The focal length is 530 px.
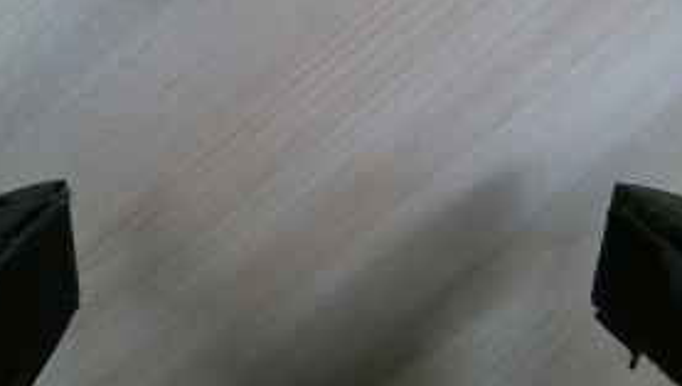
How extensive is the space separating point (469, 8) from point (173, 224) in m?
0.075

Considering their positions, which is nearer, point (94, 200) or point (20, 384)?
point (20, 384)

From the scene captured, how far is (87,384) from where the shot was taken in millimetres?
108

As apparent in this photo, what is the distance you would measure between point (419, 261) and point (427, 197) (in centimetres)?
1.3

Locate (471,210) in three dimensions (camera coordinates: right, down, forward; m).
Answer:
(0.027, 0.003, 0.114)

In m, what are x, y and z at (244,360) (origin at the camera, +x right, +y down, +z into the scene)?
(-0.020, 0.035, 0.112)

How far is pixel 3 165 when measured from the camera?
10.2 cm

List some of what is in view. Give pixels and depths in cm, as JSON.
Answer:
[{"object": "table", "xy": [318, 62], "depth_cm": 10.8}]

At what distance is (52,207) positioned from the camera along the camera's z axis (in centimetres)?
7.4

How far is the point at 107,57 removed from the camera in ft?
0.338

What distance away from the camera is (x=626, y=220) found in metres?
0.085

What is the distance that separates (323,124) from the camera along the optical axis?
4.30 inches

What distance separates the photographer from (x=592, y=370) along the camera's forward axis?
12.0 centimetres

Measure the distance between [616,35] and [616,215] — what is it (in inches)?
1.86

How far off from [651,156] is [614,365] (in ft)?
0.147

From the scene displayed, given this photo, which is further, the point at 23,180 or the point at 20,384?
the point at 23,180

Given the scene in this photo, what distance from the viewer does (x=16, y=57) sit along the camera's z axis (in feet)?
0.331
